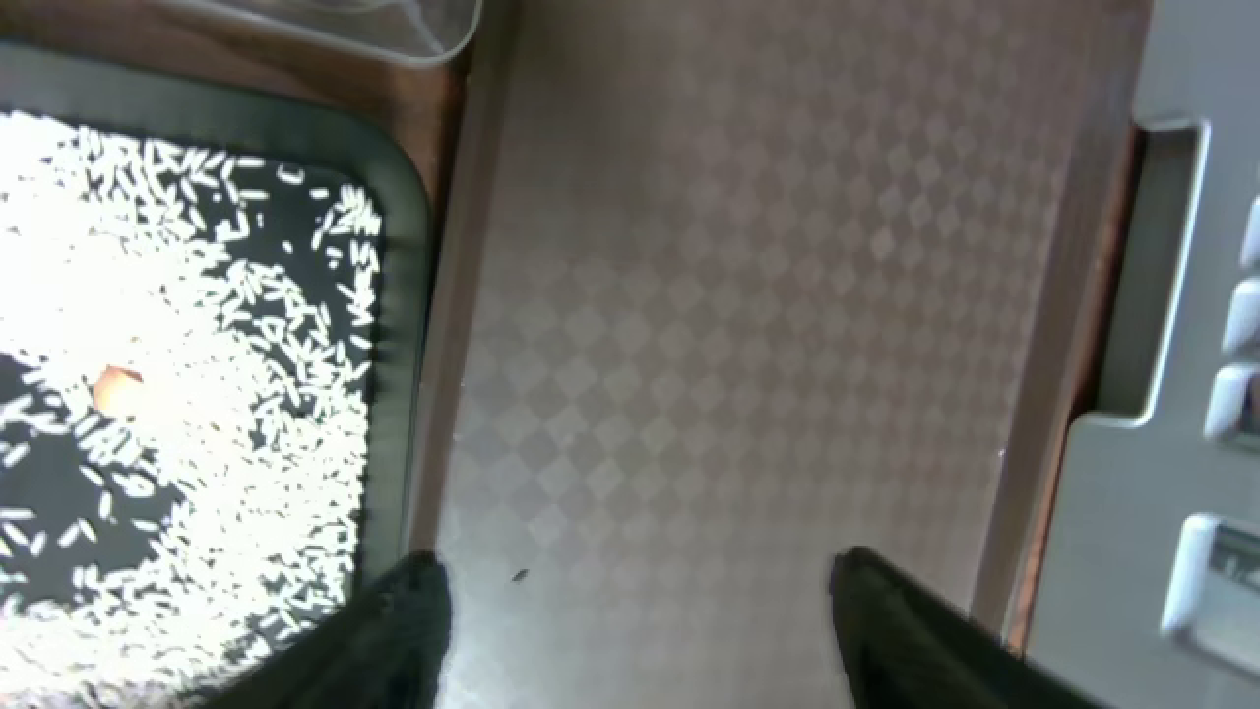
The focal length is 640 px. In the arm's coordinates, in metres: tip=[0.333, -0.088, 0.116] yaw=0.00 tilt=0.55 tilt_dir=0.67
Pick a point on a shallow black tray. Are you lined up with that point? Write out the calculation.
Shallow black tray: at (111, 97)
Spot straight below the gripper: (464, 415)
Gap right in the image ~ -0.085 m
Gap up in the image ~ 0.088 m
Image right, in the arm's axes = (cos(yaw), sin(yaw)) = (cos(0.00), sin(0.00)) = (1.000, 0.000)
Image up, in the arm's axes = (-sin(yaw), cos(yaw)) = (0.000, 1.000)
Move = gap right * image right + gap up * image up = -0.085 * (1.000, 0.000) + 0.088 * (0.000, 1.000) = (-0.085, 0.088) m
New position = tip + move = (0.333, -0.088) + (-0.085, 0.088) = (0.248, 0.000) m
Distance to move = sqrt((-0.085)**2 + 0.088**2) = 0.122 m
Lined up (within 0.02 m)? 0.122 >= 0.02, so no
